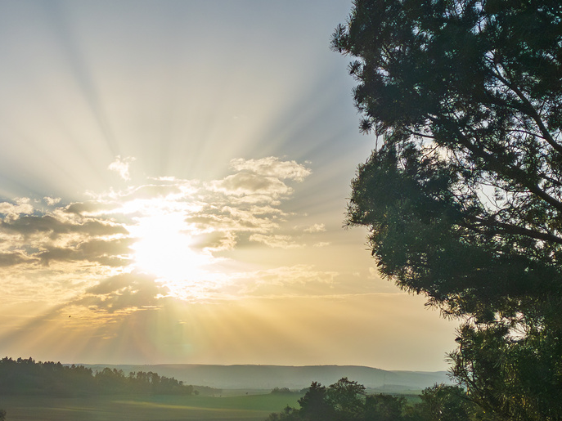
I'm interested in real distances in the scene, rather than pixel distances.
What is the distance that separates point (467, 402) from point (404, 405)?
2529 inches

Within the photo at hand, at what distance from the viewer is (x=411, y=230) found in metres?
8.99

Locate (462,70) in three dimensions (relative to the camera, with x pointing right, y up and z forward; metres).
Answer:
(2.76, 2.14, 10.21)

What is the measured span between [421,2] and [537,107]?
275 centimetres

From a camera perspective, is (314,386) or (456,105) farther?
(314,386)

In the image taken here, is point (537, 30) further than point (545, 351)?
Yes

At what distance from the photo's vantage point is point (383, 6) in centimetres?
1151

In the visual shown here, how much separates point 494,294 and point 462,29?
4.25 m

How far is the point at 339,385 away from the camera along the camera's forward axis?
68465mm

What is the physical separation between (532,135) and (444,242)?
2.91 metres

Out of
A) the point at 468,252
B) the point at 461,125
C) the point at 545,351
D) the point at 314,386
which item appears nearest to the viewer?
the point at 545,351

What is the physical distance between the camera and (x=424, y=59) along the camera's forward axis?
1056 cm

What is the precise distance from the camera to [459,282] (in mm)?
8977

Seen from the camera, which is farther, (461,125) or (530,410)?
(461,125)

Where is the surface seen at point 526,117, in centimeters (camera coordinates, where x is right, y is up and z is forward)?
(383, 140, 1046)

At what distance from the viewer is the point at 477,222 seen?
33.0ft

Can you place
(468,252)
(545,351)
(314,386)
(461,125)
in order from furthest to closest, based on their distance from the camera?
(314,386)
(461,125)
(468,252)
(545,351)

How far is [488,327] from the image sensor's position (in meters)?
9.51

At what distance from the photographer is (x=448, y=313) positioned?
9768 mm

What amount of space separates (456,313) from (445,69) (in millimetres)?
3986

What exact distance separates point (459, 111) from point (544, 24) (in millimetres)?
1808

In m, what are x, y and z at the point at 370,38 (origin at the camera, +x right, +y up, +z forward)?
(1.53, 3.10, 11.61)

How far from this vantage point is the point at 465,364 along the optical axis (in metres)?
8.71
